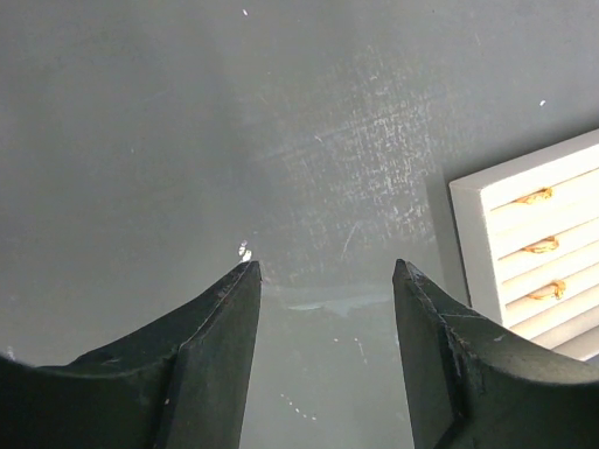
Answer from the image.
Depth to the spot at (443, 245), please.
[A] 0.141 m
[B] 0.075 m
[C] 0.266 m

C

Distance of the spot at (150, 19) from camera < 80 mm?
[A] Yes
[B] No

B

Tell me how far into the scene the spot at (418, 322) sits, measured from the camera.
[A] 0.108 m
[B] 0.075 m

A

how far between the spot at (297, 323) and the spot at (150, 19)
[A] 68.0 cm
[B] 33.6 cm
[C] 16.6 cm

C

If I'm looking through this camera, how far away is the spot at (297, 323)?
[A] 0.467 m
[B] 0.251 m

B

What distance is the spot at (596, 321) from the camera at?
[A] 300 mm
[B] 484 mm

A

